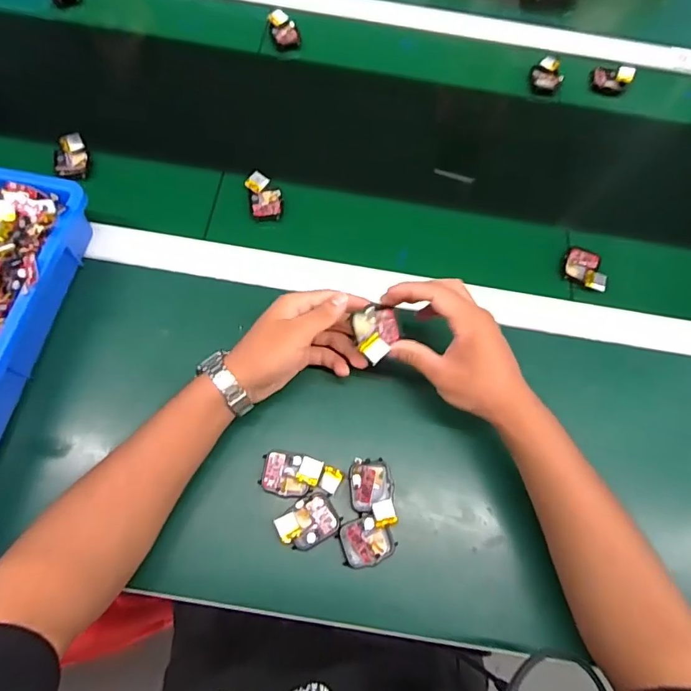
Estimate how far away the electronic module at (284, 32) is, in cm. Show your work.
Edges: (277, 8), (289, 50)
True span ~ 5.9 cm
Apparent span = sqrt((289 - 277)**2 + (50 - 8)**2) = 44 px
Focal length ~ 470 px
Depth = focal length * true span / apparent span = 470 * 5.9 / 44 = 63.0 cm
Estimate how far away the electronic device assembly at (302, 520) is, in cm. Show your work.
Edges: (279, 539), (334, 509)
True span ~ 5.4 cm
Apparent span = sqrt((334 - 279)**2 + (539 - 509)**2) = 63 px
Depth = focal length * true span / apparent span = 470 * 5.4 / 63 = 40.3 cm
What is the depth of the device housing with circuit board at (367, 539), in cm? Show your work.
Edges: (342, 550), (391, 533)
True span ~ 4.5 cm
Apparent span = sqrt((391 - 342)**2 + (550 - 533)**2) = 52 px
Depth = focal length * true span / apparent span = 470 * 4.5 / 52 = 40.7 cm
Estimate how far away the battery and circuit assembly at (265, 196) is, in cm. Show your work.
Edges: (258, 171), (270, 220)
True span ~ 5.7 cm
Apparent span = sqrt((270 - 258)**2 + (220 - 171)**2) = 50 px
Depth = focal length * true span / apparent span = 470 * 5.7 / 50 = 53.6 cm
